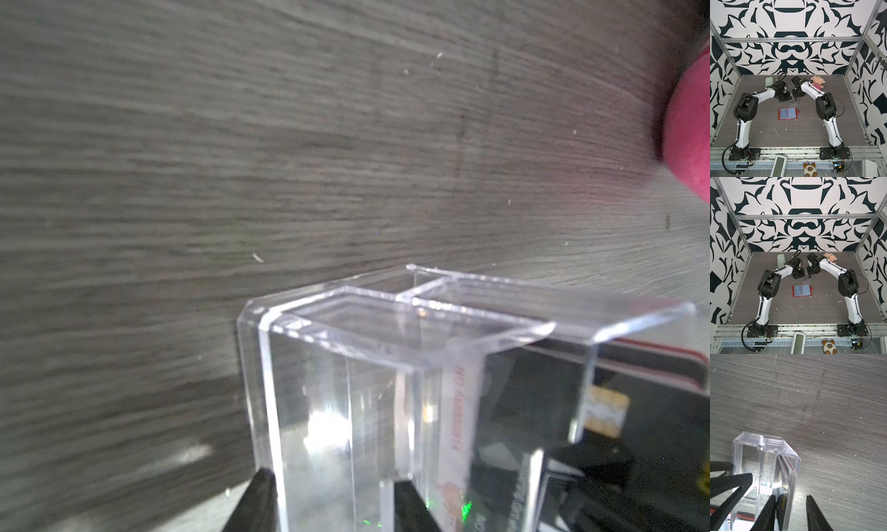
The left-right offset of the black card located at (696,448) with respect to the end effector is 75 millimeters right.
For the arm to point straight at the black card located at (696,448), its up/down shift in the gripper's own frame is 32 millimeters up.
